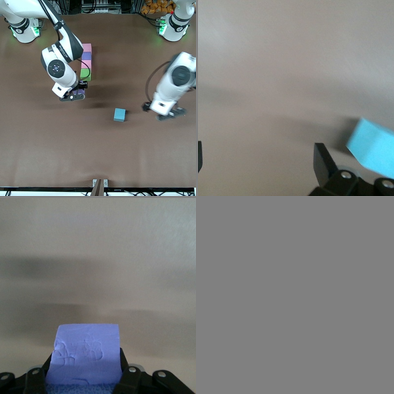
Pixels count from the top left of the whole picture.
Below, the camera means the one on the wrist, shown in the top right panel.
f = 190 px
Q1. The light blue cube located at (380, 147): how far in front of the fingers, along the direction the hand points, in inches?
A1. 4.3

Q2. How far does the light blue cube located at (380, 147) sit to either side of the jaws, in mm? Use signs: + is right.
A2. 172

